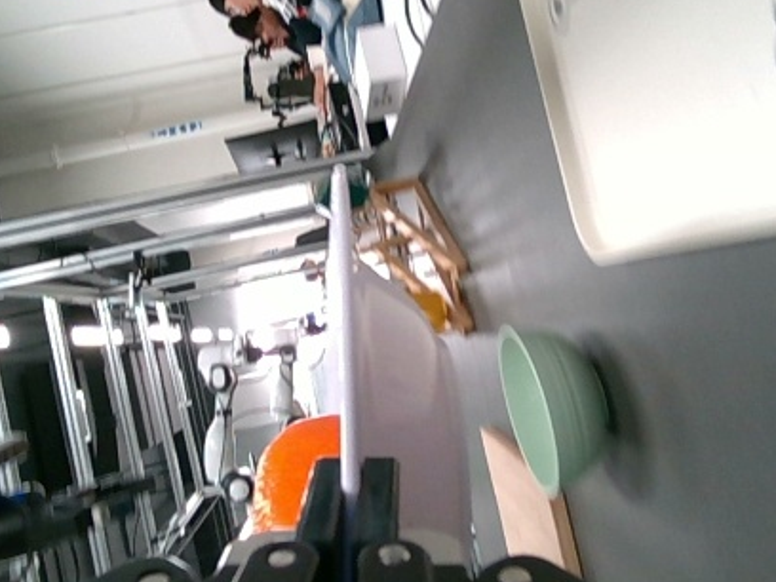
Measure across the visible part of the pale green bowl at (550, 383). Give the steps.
Physical size ≈ 11.2 cm
Opposite edges: (538, 331), (575, 478)
Size in the image = √((575 − 538)² + (478 − 331)²) = 152 px
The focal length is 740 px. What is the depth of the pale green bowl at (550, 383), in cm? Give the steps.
Distance = focal length × physical size ÷ size in the image = 740 × 11.2 ÷ 152 = 54.5 cm
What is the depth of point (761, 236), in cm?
32.2
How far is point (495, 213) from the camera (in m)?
0.766
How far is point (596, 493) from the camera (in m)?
0.631
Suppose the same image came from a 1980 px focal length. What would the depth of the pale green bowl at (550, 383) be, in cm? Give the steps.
Distance = focal length × physical size ÷ size in the image = 1980 × 11.2 ÷ 152 = 145.9 cm
